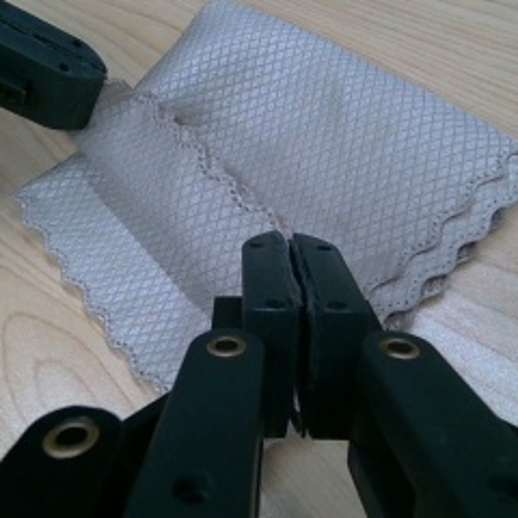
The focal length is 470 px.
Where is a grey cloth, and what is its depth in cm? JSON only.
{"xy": [268, 134], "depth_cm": 14.1}
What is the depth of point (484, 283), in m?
0.124
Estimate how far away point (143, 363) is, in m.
0.128
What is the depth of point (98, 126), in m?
0.148
